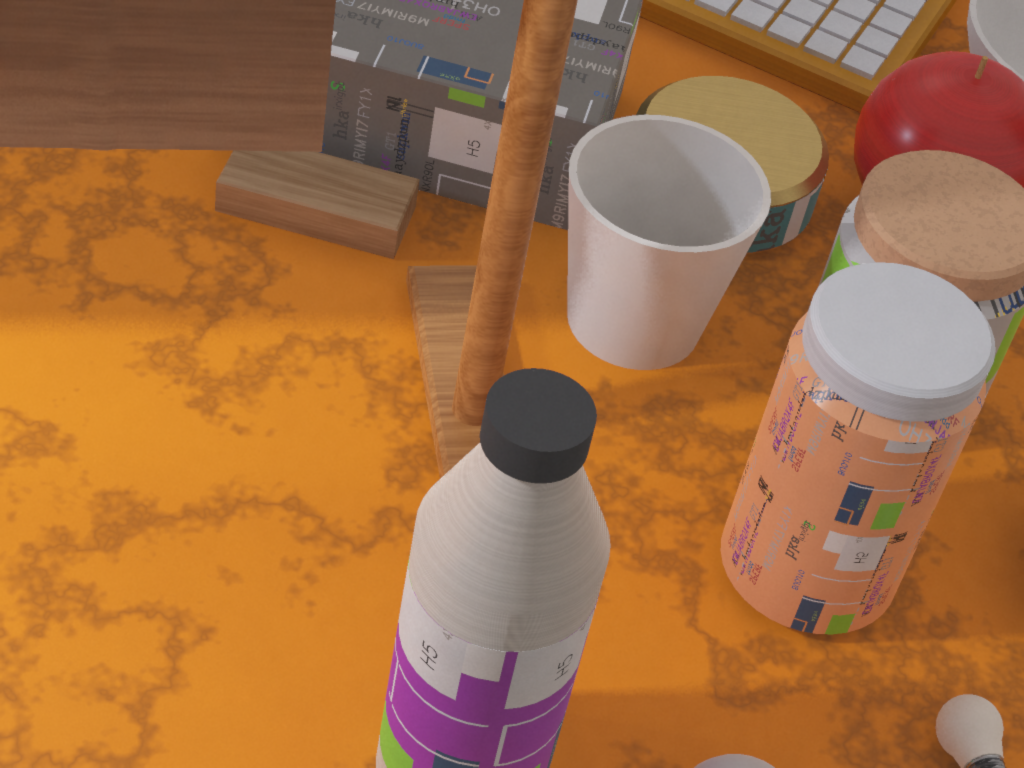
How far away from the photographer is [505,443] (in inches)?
20.68

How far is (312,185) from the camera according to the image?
819mm

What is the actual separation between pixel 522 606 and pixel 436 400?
213mm

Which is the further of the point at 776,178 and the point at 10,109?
the point at 776,178

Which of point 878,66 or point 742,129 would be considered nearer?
point 742,129

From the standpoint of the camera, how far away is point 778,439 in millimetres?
668

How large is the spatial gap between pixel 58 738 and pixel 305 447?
0.497 ft

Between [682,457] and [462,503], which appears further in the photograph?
[682,457]

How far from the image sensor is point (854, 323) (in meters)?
0.641

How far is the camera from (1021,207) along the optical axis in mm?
746

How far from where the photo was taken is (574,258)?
774mm

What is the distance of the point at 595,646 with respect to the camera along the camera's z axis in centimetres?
70.2

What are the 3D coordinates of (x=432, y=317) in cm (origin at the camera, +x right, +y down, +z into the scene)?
(-3.1, -2.6, 78.4)

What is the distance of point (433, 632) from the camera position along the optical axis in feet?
1.878

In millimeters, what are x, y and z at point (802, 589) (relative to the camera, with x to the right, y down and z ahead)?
(101, 72, 696)

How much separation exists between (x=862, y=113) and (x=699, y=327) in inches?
5.56

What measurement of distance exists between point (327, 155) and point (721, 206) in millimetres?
167
